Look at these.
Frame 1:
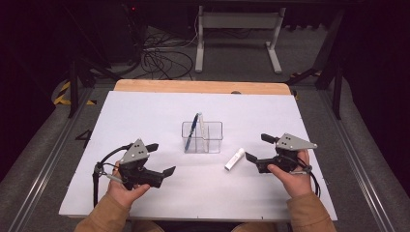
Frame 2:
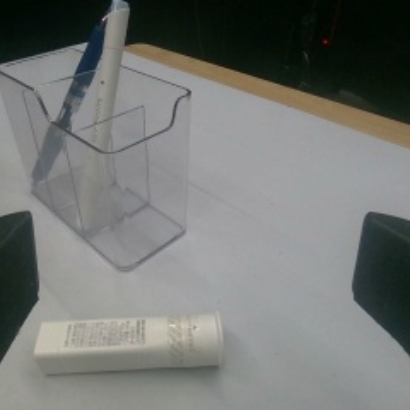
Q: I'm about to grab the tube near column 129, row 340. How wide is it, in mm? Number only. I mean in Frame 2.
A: 24
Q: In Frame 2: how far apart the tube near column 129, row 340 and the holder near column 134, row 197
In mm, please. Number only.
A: 76
